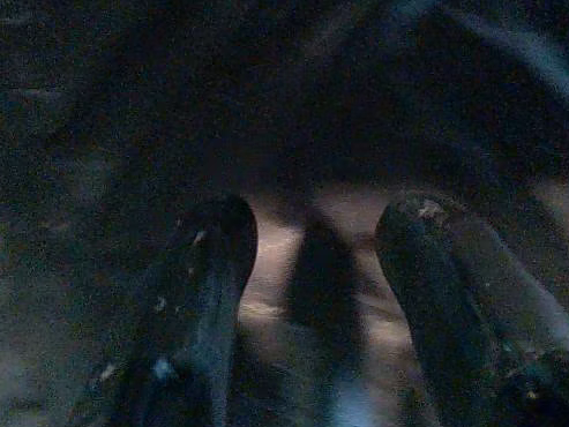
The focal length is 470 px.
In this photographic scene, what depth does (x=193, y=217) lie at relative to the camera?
0.280 feet

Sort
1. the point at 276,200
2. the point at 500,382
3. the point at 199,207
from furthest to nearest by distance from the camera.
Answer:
the point at 276,200 → the point at 199,207 → the point at 500,382

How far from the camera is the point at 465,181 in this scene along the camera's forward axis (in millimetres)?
128

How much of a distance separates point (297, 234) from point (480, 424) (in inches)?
2.91

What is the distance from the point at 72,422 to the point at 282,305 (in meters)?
0.07

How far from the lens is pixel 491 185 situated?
127 mm

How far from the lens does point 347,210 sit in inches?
5.16

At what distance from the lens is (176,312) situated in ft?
0.21

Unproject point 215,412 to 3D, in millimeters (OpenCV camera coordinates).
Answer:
(-9, 27, 65)

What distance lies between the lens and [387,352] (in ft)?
0.36

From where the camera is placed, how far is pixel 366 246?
0.413 feet

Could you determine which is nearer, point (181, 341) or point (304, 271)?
point (181, 341)

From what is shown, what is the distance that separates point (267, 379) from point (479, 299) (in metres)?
0.06

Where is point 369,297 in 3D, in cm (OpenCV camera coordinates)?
(2.1, 2.1, 11.8)

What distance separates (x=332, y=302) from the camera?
11.8 centimetres

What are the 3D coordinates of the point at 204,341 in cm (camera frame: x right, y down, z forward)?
(-1.1, 1.7, 6.3)

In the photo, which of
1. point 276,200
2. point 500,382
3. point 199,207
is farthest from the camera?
point 276,200

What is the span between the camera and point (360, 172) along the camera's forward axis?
0.13 m

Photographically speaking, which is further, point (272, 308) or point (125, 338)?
point (272, 308)

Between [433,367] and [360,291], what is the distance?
47 millimetres

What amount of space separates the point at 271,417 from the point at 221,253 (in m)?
0.05

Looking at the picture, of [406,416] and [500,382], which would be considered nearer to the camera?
[500,382]
